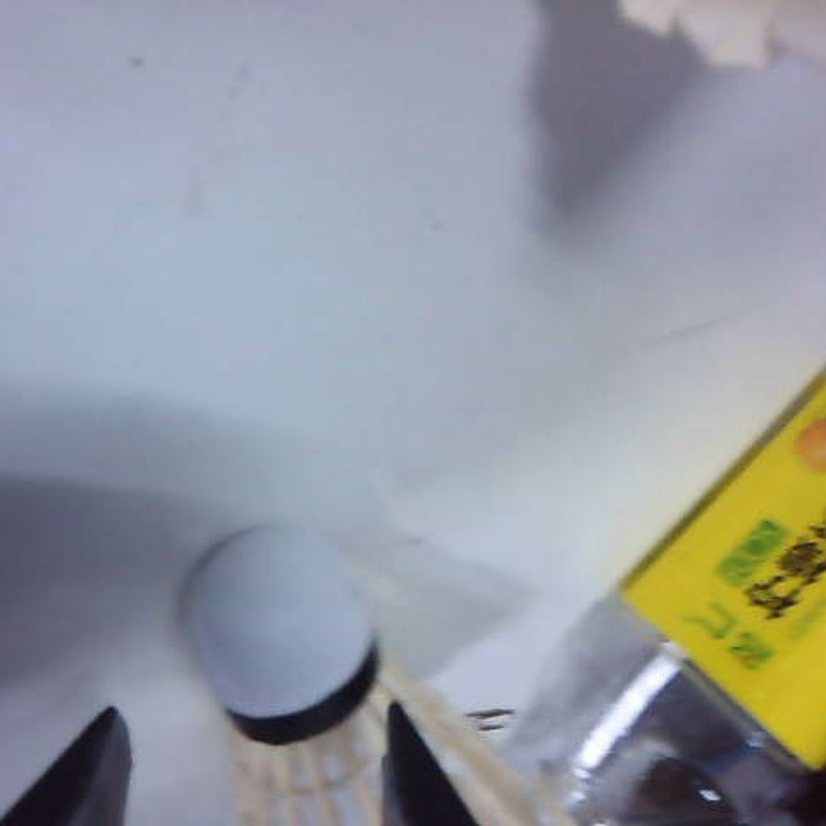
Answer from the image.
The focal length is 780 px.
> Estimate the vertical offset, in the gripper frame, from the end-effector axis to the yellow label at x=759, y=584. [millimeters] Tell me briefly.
Shift 54 millimeters down.
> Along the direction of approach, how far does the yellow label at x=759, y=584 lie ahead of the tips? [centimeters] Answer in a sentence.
The axial distance from the jaws to the yellow label at x=759, y=584 is 8.1 centimeters.
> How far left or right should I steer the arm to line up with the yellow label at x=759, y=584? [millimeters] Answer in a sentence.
Compared with the fingertips, the yellow label at x=759, y=584 sits off to the side by 110 millimeters to the right.
